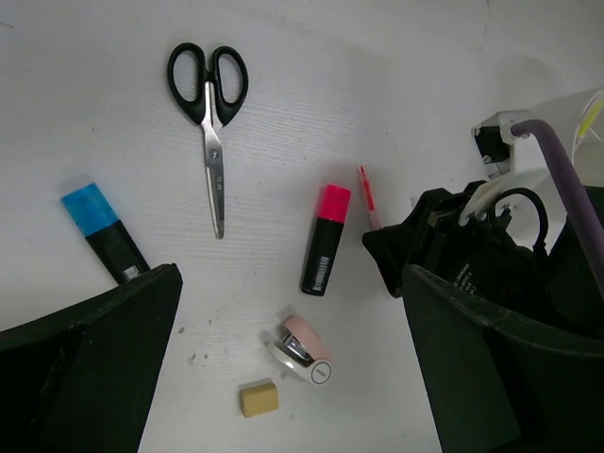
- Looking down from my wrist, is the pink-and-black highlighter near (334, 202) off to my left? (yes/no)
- no
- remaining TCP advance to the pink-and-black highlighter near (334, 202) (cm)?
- 15.5 cm
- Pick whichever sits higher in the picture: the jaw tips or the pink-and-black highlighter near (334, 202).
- the pink-and-black highlighter near (334, 202)
